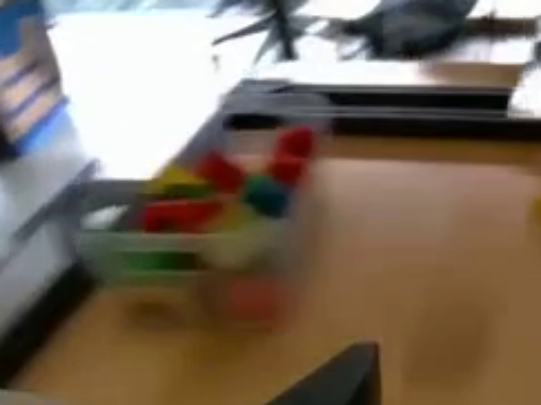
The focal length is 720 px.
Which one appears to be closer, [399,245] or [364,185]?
[399,245]

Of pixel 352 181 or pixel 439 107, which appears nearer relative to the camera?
pixel 352 181

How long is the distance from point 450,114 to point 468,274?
0.215 metres

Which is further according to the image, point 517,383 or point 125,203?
point 125,203

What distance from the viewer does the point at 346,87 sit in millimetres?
730

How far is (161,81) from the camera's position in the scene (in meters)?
3.305

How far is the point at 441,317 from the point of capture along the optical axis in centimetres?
45.0

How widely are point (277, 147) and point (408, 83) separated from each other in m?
0.249

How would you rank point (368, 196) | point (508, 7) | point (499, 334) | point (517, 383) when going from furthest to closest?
point (508, 7) > point (368, 196) > point (499, 334) > point (517, 383)

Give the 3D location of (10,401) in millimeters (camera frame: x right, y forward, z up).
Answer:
(-117, 352, -92)

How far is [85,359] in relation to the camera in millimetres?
486

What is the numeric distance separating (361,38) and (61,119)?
125.5 cm

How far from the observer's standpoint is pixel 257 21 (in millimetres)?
3498

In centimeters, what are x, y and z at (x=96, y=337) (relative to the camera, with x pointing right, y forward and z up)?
(-11.2, 50.4, -9.0)

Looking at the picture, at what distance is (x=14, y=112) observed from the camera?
9.506ft

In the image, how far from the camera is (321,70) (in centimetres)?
80.6

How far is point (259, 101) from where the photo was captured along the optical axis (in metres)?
0.735

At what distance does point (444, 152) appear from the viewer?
2.046ft

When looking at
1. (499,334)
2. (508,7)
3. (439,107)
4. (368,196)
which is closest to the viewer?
(499,334)

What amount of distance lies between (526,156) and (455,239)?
132 millimetres

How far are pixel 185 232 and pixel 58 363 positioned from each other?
0.124 metres

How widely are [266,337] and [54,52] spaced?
9.475ft

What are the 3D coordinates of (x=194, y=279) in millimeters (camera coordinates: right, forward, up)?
(-45, 466, -49)
